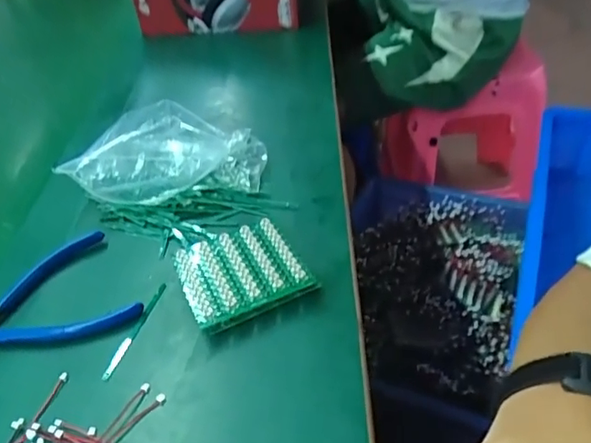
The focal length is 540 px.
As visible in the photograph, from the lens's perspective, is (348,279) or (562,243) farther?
(562,243)

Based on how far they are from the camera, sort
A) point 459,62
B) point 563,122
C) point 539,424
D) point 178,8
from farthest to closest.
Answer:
point 459,62 → point 563,122 → point 178,8 → point 539,424

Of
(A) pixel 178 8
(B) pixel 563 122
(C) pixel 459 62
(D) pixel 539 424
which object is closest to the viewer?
(D) pixel 539 424

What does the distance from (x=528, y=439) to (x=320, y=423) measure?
0.475 feet

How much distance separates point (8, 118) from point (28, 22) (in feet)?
1.229

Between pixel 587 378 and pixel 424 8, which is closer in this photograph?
pixel 587 378

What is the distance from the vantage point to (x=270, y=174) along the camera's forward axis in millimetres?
524

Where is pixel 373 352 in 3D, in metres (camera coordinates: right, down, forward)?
(0.117, 0.196, 0.812)

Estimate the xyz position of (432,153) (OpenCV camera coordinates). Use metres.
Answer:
(0.344, -0.173, 1.363)

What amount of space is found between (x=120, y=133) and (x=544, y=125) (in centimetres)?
78.3

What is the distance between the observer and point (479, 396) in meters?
0.788

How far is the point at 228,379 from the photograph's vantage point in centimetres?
36.0

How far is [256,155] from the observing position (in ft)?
1.769

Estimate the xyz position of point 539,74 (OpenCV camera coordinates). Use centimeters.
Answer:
(54.5, -32.9, 120.8)

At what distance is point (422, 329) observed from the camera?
0.831m

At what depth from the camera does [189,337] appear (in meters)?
0.384

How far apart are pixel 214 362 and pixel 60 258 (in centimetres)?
18.2

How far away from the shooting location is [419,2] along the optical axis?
1.225 metres

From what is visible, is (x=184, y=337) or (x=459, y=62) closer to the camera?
(x=184, y=337)

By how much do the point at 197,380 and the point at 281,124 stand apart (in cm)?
35.8

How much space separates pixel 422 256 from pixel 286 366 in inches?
23.36

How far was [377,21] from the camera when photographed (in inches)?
57.75

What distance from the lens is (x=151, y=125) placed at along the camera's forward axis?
1.700 feet
